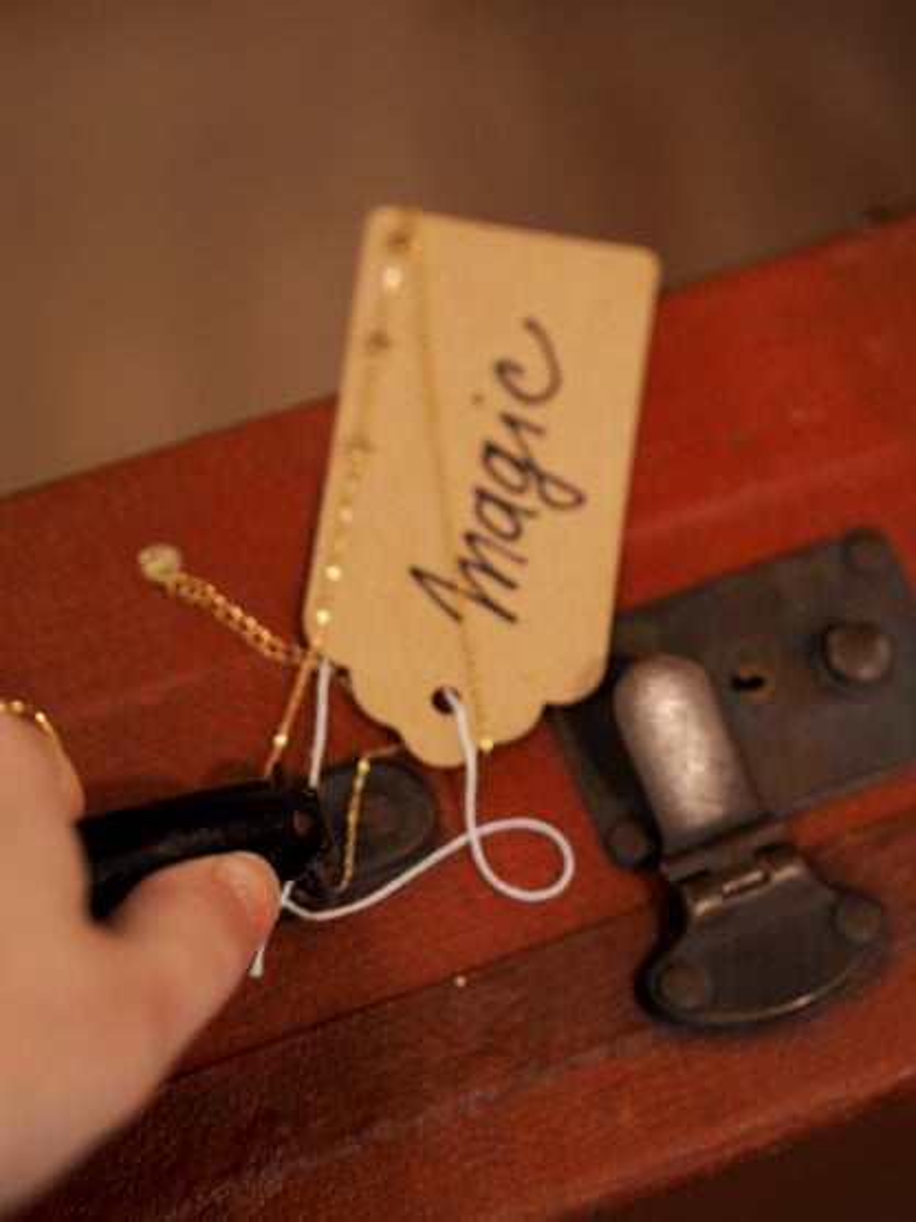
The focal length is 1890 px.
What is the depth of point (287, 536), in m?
0.32
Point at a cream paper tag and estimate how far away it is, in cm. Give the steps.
Location: (481, 472)
Edges: (437, 762), (511, 230)
Apparent size = √((511 − 437)² + (762 − 230)²) = 537 px
Actual size ≈ 9.1 cm
Depth = focal length × actual size / apparent size = 1890 × 9.1 / 537 = 32.0 cm
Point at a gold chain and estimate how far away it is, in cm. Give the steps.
Location: (349, 498)
Edges: (269, 769), (415, 214)
Apparent size = √((415 − 269)² + (769 − 214)²) = 574 px
Actual size ≈ 9.6 cm
Depth = focal length × actual size / apparent size = 1890 × 9.6 / 574 = 31.6 cm
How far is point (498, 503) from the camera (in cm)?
31.8
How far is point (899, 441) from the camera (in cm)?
33.0
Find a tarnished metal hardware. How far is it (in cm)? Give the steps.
Location: (729, 870)
Edges: (646, 659), (787, 1011)
Apparent size = √((787 − 646)² + (1011 − 659)²) = 379 px
Actual size ≈ 6.0 cm
Depth = focal length × actual size / apparent size = 1890 × 6.0 / 379 = 29.9 cm
